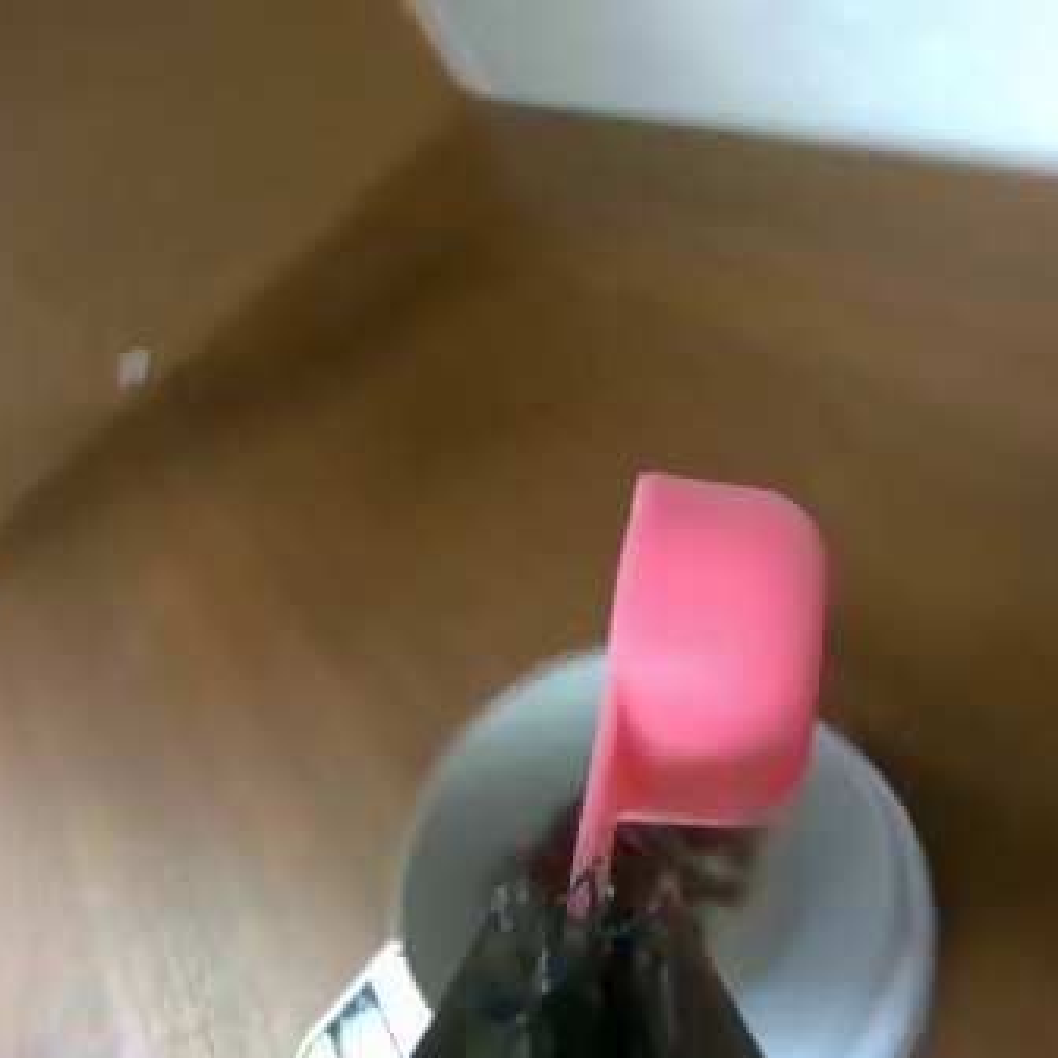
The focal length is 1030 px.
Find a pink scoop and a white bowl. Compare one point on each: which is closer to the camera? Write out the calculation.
Pink scoop: at (719, 612), depth ≈ 11.1 cm
White bowl: at (823, 949), depth ≈ 27.6 cm
Comparison: 11.1 < 27.6
Closer: pink scoop
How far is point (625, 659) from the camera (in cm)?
10.9
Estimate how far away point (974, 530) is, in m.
0.386
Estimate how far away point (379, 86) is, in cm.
95.1
